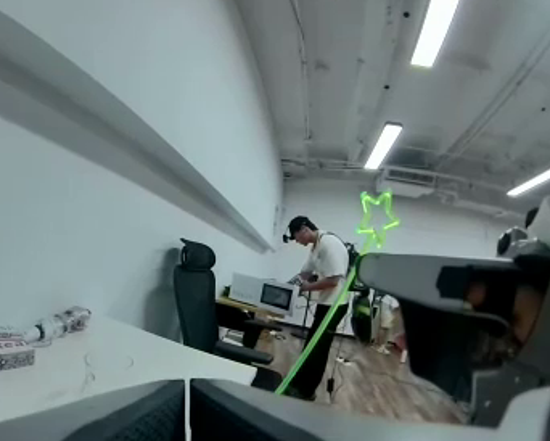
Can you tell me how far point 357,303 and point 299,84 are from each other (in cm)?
249.3

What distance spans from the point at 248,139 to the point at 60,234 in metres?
1.953

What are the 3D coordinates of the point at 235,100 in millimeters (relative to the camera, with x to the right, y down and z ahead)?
(-256, -932, 1819)

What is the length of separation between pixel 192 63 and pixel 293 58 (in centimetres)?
183.5

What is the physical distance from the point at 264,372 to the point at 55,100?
63.91 inches

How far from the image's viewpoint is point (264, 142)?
310.9 centimetres

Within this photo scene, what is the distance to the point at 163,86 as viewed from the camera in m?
0.843

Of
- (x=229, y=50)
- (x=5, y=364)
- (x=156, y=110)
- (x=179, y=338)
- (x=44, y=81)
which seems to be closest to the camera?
(x=5, y=364)

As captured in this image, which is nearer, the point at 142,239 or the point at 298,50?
the point at 142,239

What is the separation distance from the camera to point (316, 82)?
3.165 m

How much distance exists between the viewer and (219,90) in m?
1.471

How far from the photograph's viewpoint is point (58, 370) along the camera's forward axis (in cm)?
30.4

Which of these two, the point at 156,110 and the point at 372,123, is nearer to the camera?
the point at 156,110

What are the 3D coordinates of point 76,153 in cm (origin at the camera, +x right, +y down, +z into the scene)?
(-61.8, -24.8, 60.5)

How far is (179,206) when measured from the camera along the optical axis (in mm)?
1338

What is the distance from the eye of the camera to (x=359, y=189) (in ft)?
18.095

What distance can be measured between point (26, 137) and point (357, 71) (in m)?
3.395

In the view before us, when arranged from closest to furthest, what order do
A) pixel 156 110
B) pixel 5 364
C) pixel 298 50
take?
1. pixel 5 364
2. pixel 156 110
3. pixel 298 50

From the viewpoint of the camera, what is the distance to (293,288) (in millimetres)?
1947

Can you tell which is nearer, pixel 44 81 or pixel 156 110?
pixel 44 81

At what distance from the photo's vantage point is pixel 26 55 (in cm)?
34.5

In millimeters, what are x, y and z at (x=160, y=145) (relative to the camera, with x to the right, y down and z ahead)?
(-459, -331, 929)

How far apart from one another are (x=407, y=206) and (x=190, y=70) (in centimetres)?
526.4
